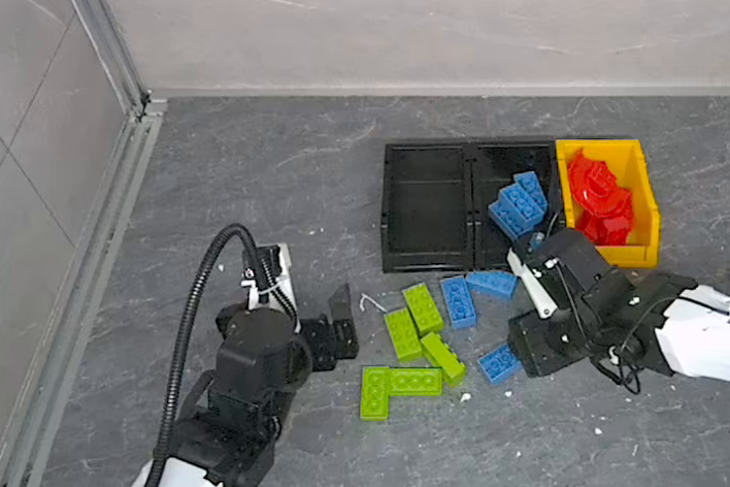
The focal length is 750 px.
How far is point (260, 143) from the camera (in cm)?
117.2
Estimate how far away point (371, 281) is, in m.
1.012
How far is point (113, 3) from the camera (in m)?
1.137
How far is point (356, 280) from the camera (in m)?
1.008
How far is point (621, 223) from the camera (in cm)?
99.7
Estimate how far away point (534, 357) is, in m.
0.791
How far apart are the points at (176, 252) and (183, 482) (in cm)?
51.5
